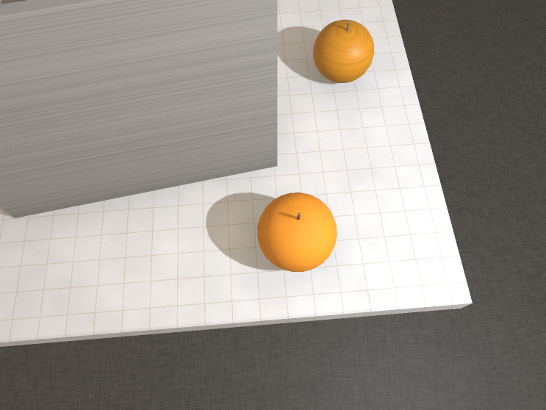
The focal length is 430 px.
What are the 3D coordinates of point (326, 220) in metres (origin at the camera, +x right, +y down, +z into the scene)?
(0.043, 0.013, 0.347)

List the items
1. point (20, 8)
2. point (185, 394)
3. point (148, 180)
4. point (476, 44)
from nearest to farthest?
point (20, 8) → point (148, 180) → point (185, 394) → point (476, 44)

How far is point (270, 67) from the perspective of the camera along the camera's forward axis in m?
0.298

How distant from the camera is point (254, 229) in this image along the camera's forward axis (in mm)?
405

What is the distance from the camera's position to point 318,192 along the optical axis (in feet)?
1.376

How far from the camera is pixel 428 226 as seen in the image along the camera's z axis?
0.404m

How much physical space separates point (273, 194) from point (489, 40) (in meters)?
1.264

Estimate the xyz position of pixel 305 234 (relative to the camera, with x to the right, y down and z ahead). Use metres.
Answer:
(0.025, 0.023, 0.337)

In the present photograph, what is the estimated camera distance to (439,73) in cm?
130.5

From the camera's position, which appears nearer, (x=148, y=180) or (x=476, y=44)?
(x=148, y=180)

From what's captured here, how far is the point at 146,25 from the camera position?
0.243m

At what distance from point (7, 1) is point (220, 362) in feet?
2.617

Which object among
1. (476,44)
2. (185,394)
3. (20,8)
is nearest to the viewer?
(20,8)

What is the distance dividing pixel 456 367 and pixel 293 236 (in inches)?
32.55

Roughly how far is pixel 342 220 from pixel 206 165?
139 millimetres

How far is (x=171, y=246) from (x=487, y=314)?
0.894 metres

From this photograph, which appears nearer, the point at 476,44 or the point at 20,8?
the point at 20,8

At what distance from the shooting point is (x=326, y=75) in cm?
44.8

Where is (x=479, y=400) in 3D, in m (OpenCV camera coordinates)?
(0.455, 0.432, 0.946)

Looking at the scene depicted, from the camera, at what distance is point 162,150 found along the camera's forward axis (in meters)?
0.361

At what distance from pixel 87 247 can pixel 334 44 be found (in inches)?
12.16

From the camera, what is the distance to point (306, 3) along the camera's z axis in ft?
1.705
